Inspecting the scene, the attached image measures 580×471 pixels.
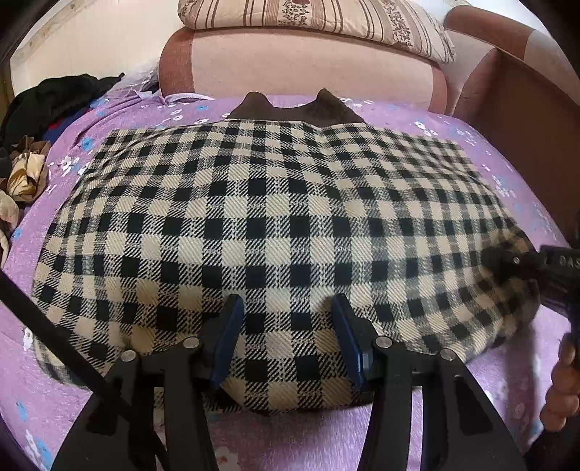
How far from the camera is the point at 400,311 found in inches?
4.55

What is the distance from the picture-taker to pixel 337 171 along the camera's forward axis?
16.4 cm

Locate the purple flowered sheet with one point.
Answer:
[514, 188]

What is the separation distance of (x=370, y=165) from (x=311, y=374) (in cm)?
16.3

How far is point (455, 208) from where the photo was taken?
152 mm

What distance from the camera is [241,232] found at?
11.6 cm

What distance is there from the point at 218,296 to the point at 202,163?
0.096 metres

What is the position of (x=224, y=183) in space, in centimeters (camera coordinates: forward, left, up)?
(13.1, 4.0, 3.7)

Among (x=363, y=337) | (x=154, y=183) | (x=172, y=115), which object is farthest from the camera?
(x=172, y=115)

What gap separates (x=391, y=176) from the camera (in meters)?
0.165

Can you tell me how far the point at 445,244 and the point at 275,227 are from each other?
4.95 inches

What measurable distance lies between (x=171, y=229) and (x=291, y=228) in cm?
6.7

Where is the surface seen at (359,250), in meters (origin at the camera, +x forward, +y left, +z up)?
(0.121, -0.040, -0.005)

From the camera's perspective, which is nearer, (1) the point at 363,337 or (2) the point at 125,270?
(1) the point at 363,337

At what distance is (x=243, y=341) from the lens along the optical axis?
0.337 feet

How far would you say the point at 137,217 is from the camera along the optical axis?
0.364ft

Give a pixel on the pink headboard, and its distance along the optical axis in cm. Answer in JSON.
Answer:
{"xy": [290, 69], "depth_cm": 37.4}

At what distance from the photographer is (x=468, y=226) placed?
0.145m

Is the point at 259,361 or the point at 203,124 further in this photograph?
the point at 203,124
